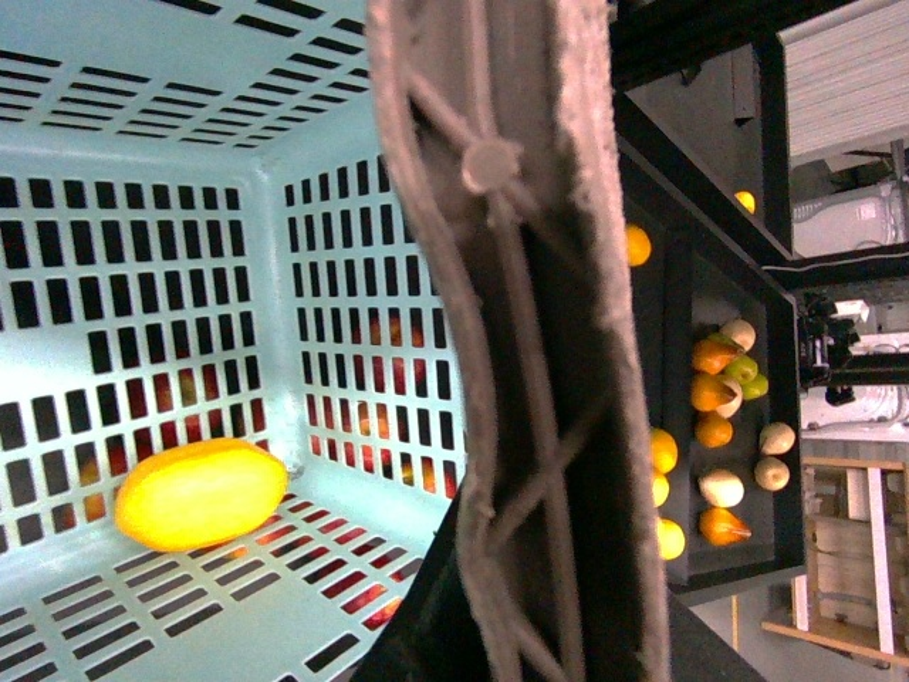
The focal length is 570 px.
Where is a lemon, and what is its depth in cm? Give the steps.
Pixel: (200, 492)
Edge pixels: (188, 443), (213, 545)
Apparent size = sqrt((213 - 188)^2 + (545 - 443)^2) = 105 px
True size ≈ 5.3 cm
Distance = focal length * true size / apparent size = 570 * 5.3 / 105 = 28.8 cm
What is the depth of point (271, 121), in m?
0.268
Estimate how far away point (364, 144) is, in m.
0.277
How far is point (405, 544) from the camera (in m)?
0.296
